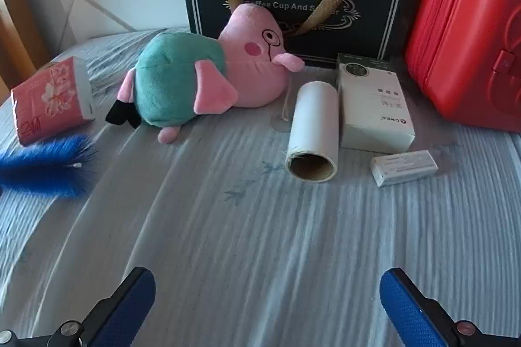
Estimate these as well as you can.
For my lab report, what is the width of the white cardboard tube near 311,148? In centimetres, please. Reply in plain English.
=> The physical width of the white cardboard tube near 311,148 comes out to 4.4 centimetres.
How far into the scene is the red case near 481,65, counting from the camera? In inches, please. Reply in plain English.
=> The red case near 481,65 sits 8.0 inches from the camera.
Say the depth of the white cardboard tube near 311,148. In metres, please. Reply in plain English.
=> The white cardboard tube near 311,148 appears at a camera distance of 0.227 metres.
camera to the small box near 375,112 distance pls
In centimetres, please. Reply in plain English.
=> The small box near 375,112 appears at a camera distance of 25.9 centimetres.
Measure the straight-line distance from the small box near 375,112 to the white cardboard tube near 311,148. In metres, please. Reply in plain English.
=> The distance of the small box near 375,112 from the white cardboard tube near 311,148 is about 0.092 metres.
